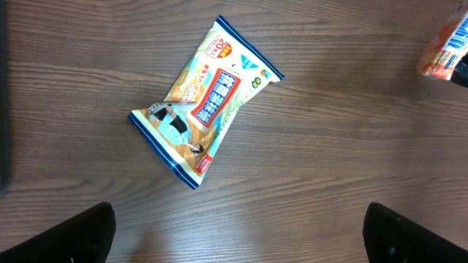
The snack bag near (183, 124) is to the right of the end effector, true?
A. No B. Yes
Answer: A. No
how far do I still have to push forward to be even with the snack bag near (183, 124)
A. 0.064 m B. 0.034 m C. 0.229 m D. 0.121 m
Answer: C. 0.229 m
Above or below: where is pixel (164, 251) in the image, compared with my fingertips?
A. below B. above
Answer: A. below
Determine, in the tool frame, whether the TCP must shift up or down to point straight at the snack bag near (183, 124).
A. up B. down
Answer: B. down
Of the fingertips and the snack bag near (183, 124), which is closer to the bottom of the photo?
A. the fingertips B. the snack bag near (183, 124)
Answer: A. the fingertips
